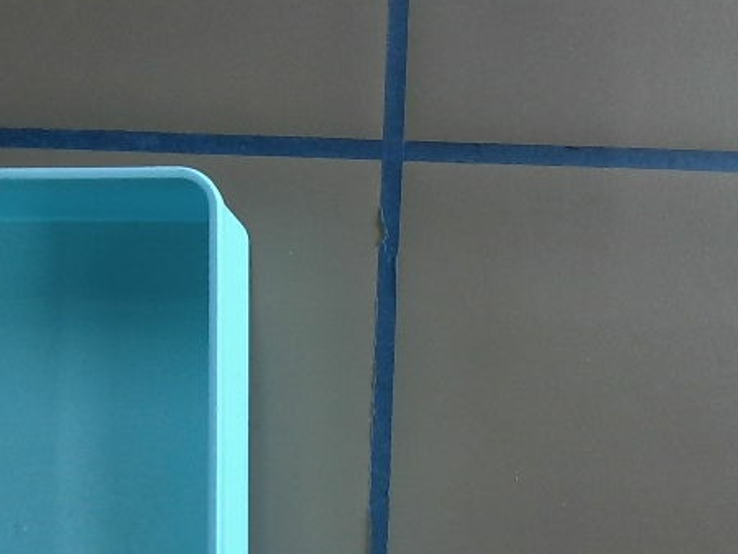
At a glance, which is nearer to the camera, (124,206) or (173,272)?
(124,206)

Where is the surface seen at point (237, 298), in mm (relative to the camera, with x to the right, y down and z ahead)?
(-59, 10, 344)

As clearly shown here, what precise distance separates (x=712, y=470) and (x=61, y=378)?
0.331 metres

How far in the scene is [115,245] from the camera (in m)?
0.385

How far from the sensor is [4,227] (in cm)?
38.6

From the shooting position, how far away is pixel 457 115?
0.386 m

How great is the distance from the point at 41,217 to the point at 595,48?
0.289 metres

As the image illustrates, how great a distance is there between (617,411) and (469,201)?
0.131 metres

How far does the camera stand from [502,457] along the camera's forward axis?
1.251ft

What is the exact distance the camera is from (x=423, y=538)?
15.02 inches

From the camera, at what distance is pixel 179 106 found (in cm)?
39.0

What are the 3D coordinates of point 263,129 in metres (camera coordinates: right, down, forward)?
(-0.053, -0.075, 0.388)

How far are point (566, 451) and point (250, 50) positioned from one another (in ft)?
0.848

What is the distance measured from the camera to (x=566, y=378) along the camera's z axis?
381mm

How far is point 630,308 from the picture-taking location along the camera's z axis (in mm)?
381

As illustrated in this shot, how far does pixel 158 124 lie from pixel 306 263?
10.3cm

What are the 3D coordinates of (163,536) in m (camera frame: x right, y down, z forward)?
(-0.102, 0.130, 0.380)

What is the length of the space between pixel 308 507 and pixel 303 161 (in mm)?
175

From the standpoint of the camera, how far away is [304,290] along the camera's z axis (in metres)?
0.386

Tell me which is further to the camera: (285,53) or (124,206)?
(285,53)
